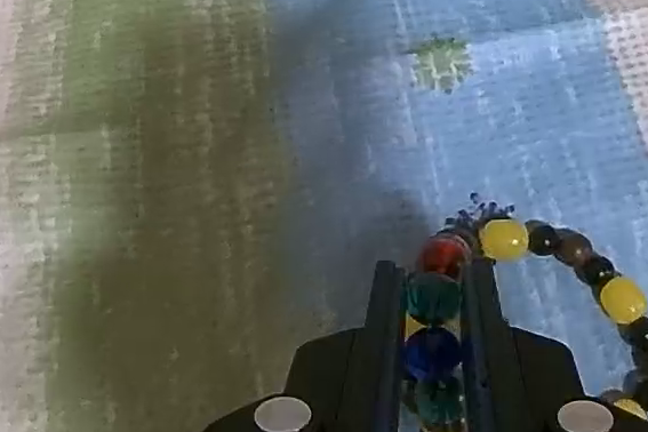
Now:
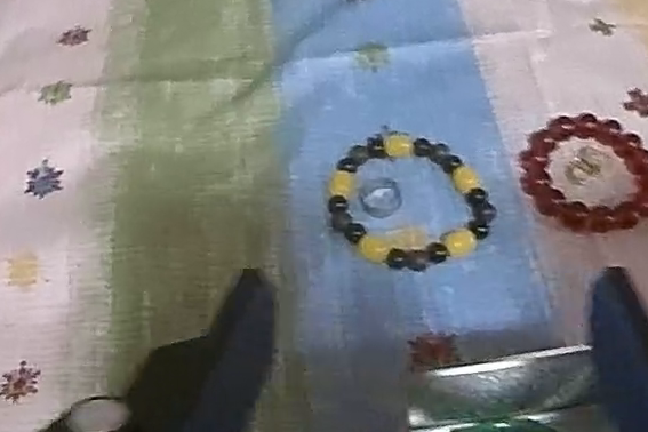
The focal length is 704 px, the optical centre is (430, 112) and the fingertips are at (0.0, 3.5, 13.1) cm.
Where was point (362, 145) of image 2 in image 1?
[441, 239]
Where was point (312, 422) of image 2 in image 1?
out of view
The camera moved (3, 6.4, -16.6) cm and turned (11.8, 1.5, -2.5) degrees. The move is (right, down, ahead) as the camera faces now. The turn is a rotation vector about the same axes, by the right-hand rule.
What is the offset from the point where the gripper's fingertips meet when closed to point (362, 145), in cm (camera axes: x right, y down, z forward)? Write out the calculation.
Same point in image 1: (441, 239)
Lens distortion: small
Corrected for the turn = (441, 239) rotated by (-11.8, -1.5, 2.5) degrees = (413, 397)
Shift in y = 397 - 145 = 252 px
Pixels from centre = 397 - 112 = 285 px
Depth = (focal length · move down - pixels from centre · move ahead) / shift = (704 · 6.4 - 285 · (-16.6)) / 252 = (4505.6 - (-4731)) / 252 = 9236.6 / 252 = 36.7 cm
Right of the camera = (x - centre x) · depth / focal length = (362 - 430) · 36.7 / 704 = -3.5 cm
Down from the camera = (y - centre y) · depth / focal length = (145 - 112) · 36.7 / 704 = 1.7 cm
Offset = (right, down, depth) - fingertips = (-3.5, 1.7, 36.7) - (0.0, 3.5, 13.1) = (-3.5, -1.8, 23.6) cm
Would closing now pinch that exact spot? no
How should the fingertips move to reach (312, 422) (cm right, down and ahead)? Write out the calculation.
Same point in image 1: out of view, so can't triangulate
Depth ≈ 26.2 cm
Right of the camera ≈ -4.8 cm
Down from the camera ≈ 12.5 cm
Offset = (right, down, depth) - fingertips = (-4.8, 12.5, 26.2) - (0.0, 3.5, 13.1) = (-4.8, 9.0, 13.1) cm
Would closing now pinch that exact spot? no
